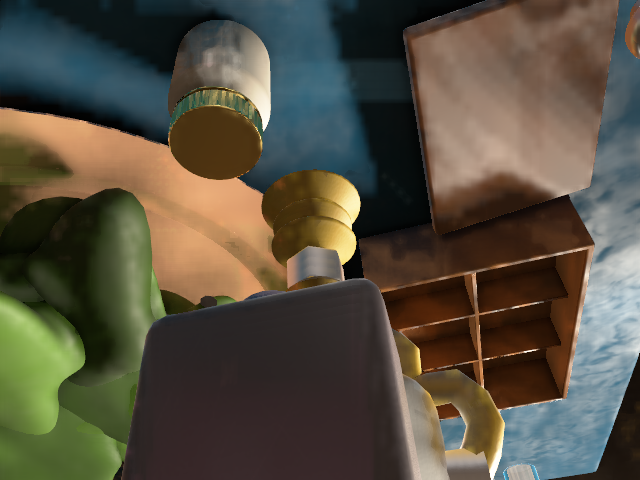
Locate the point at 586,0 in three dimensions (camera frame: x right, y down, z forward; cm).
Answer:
(15.6, -14.1, 31.4)

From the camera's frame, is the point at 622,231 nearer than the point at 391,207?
No

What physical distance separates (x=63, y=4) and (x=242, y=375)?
32.3 centimetres

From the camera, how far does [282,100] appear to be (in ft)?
1.205

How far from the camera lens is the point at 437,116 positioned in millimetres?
354

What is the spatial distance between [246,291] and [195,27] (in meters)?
0.262

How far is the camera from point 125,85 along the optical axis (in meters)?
0.351

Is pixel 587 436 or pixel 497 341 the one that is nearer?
pixel 497 341

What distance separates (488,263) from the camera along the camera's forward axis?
42.3cm

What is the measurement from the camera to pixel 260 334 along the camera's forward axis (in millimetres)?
65

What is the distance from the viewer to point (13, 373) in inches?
15.53

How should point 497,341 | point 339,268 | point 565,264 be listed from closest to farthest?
point 339,268 < point 565,264 < point 497,341

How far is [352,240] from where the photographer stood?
4.91 inches

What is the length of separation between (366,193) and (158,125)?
0.168 meters

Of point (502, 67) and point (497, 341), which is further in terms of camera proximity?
point (497, 341)

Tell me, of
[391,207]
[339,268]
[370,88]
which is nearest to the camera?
[339,268]

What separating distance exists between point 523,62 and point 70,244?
31.6 cm

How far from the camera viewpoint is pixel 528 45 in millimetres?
329

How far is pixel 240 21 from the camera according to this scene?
0.325 m

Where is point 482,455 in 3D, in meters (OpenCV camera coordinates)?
(0.026, 0.034, 0.085)

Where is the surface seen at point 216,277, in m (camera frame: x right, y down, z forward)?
(-0.096, 0.035, 0.495)

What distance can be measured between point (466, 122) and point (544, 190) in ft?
0.355

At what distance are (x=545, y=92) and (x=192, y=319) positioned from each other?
349mm
